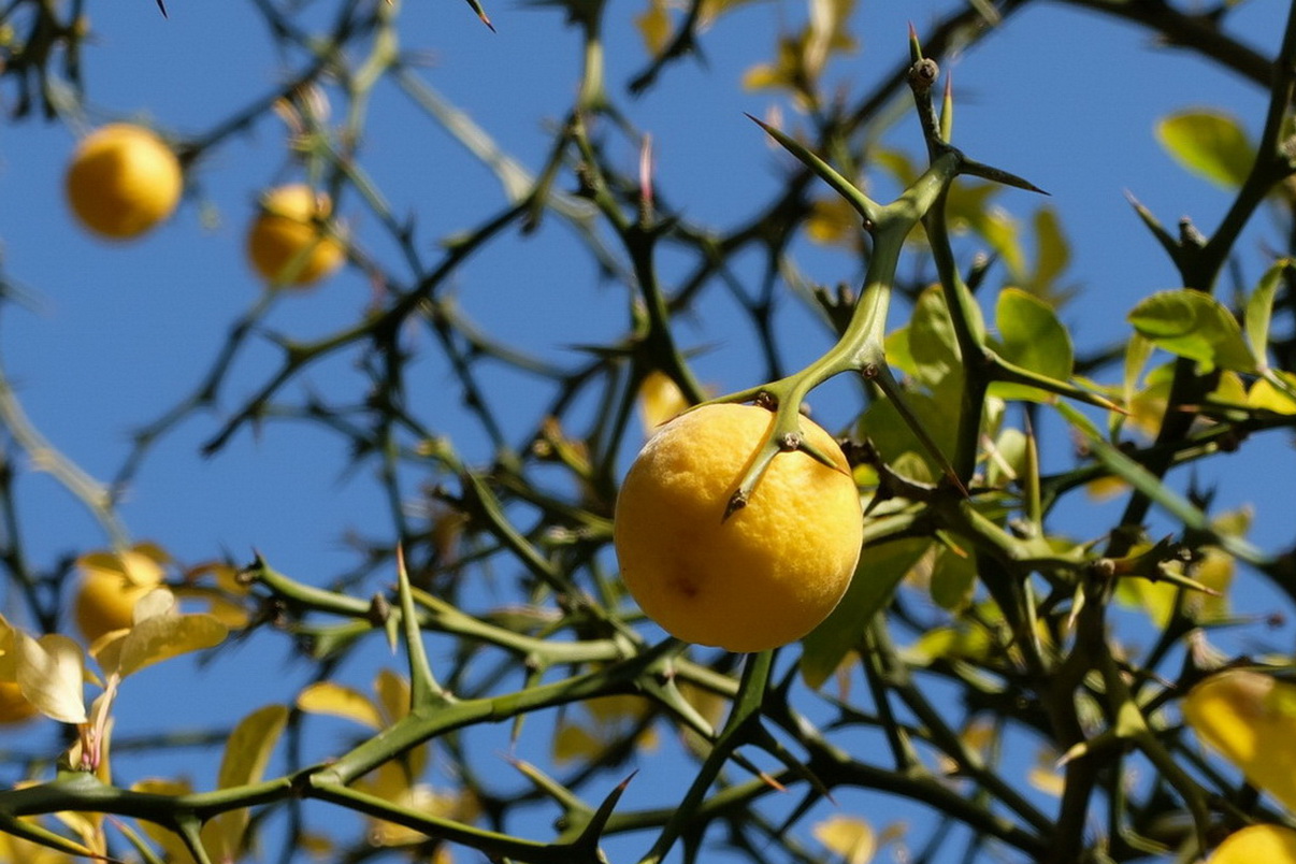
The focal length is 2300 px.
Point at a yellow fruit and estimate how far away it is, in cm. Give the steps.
Position in the image: (739, 548)
Edge pixels: (625, 479), (848, 585)
Apparent size = √((848 - 625)² + (585 - 479)²) = 247 px
Actual size ≈ 3.6 cm
Distance from the camera = focal length × actual size / apparent size = 2300 × 3.6 / 247 = 33.5 cm
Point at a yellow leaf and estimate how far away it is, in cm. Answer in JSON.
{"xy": [1287, 748], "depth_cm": 31.9}
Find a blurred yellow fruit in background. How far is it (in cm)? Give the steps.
Position in the image: (124, 181)
Edge pixels: (70, 206), (176, 155)
Apparent size = √((176 - 70)² + (206 - 155)²) = 118 px
Actual size ≈ 4.6 cm
Distance from the camera = focal length × actual size / apparent size = 2300 × 4.6 / 118 = 89.7 cm
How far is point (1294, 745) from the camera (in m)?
0.319
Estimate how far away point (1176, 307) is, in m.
0.402
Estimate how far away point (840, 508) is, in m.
0.338
